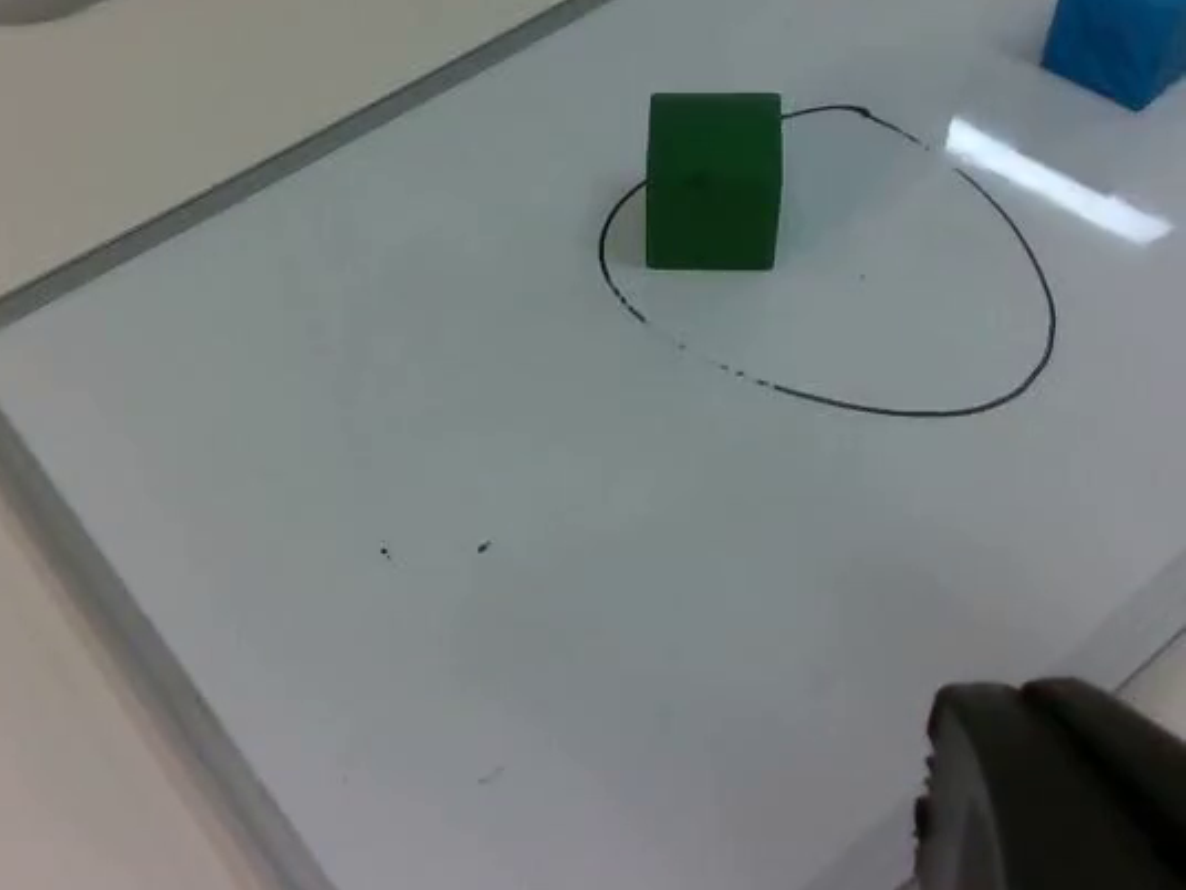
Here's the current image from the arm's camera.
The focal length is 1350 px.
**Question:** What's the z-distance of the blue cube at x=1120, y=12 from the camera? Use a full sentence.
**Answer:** The blue cube at x=1120, y=12 sits 55.9 cm from the camera.

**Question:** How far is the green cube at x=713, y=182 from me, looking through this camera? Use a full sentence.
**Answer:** The depth of the green cube at x=713, y=182 is 50.6 cm.

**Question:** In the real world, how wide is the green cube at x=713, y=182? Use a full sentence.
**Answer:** The green cube at x=713, y=182 is approximately 4.9 cm in width.

